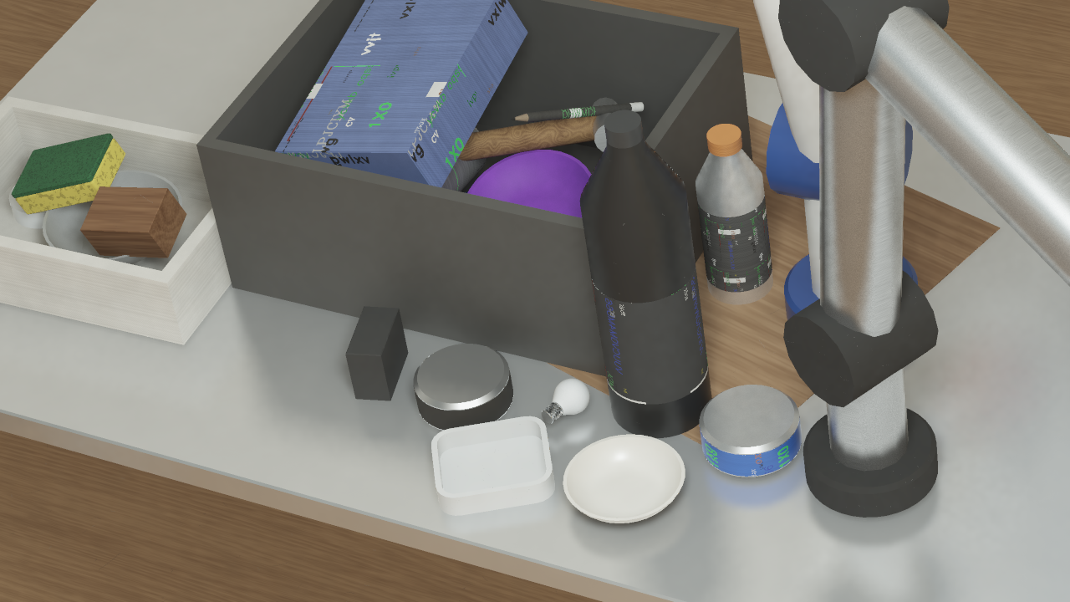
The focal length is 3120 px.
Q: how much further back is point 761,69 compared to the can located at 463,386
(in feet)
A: 5.4 ft
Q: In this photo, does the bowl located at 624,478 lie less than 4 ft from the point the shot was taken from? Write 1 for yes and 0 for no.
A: 0
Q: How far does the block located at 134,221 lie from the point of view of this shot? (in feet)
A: 9.4 ft
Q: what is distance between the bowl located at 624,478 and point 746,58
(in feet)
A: 6.0 ft
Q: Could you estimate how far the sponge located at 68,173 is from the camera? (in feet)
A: 9.6 ft
